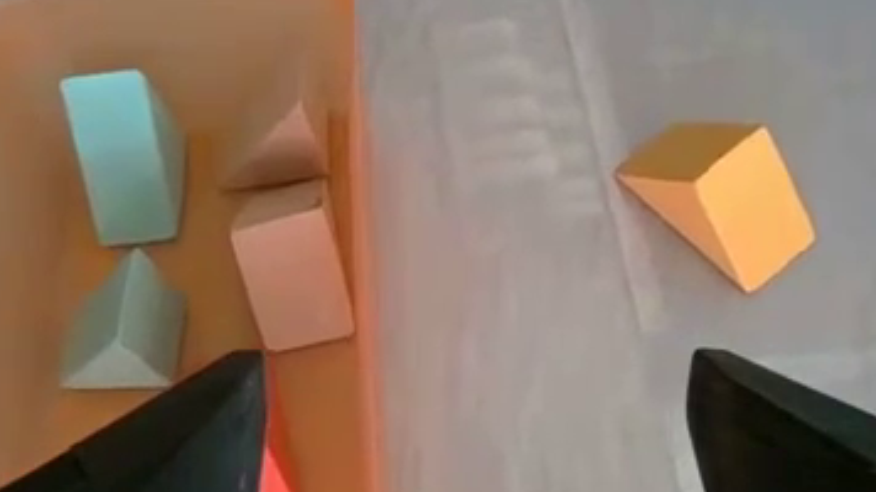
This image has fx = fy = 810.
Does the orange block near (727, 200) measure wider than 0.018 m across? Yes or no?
Yes.

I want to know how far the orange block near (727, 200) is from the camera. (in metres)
0.231

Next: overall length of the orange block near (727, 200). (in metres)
0.057

